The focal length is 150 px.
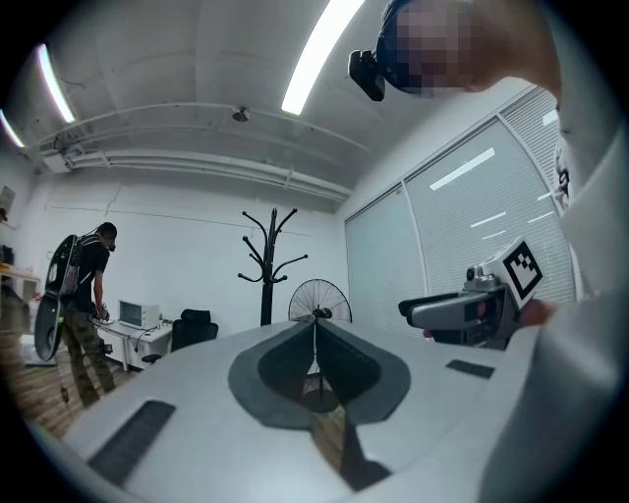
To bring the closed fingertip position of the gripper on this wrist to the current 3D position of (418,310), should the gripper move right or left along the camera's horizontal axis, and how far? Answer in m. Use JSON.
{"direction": "right", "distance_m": 0.106}

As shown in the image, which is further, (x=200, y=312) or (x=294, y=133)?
(x=294, y=133)

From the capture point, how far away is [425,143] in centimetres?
107.8

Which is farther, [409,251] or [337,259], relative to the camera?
[337,259]

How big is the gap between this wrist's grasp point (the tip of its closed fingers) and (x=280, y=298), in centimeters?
189.8

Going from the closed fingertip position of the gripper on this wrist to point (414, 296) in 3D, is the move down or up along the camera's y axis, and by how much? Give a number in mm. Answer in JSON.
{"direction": "down", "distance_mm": 354}

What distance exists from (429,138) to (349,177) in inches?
53.38

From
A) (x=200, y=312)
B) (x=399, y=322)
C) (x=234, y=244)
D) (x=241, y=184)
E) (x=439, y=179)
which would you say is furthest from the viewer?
(x=241, y=184)

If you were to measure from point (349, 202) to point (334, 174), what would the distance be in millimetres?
771

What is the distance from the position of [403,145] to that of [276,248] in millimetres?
2057

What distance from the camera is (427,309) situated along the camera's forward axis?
0.126 metres

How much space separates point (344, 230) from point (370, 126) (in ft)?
5.591

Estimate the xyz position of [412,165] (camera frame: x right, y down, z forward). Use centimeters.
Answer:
(101.8, -86.8, 123.1)

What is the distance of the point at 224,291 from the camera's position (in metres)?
1.633

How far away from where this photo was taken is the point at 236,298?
166.5cm

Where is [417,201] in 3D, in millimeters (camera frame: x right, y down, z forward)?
(972, -449, 1180)

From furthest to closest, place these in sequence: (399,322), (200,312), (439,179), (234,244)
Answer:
(234,244) → (200,312) → (399,322) → (439,179)

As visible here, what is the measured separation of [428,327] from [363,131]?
271.8cm

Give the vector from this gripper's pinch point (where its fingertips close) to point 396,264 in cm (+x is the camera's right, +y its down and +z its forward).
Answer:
(81.7, 9.4, 123.5)

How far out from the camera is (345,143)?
2179mm

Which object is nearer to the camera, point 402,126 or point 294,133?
point 402,126

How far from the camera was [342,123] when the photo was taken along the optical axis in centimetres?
182.7

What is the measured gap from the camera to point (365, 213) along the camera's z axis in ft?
6.132

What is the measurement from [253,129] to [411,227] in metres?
2.401

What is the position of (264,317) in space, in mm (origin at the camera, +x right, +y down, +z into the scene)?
(-221, 312, 626)

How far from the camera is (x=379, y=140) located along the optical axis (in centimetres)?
167.2

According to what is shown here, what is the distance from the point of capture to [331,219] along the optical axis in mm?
2543
